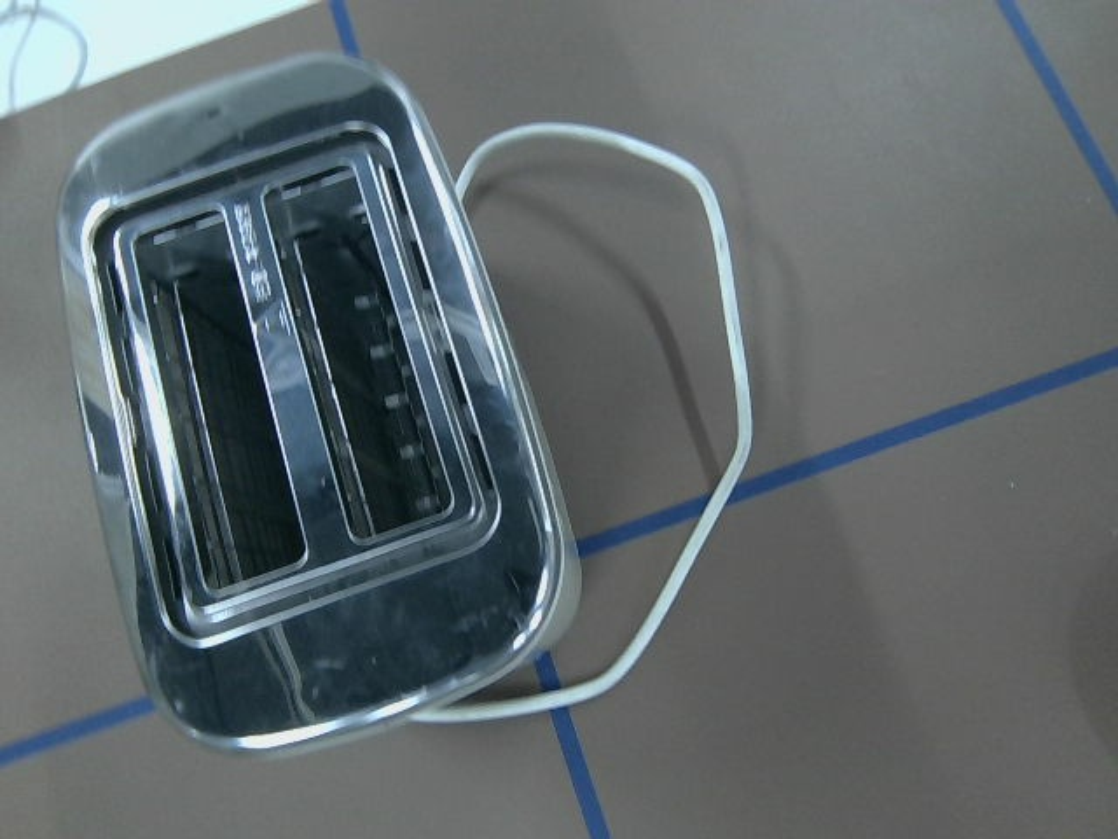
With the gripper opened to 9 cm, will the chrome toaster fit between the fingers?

no

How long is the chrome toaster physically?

25.8 cm

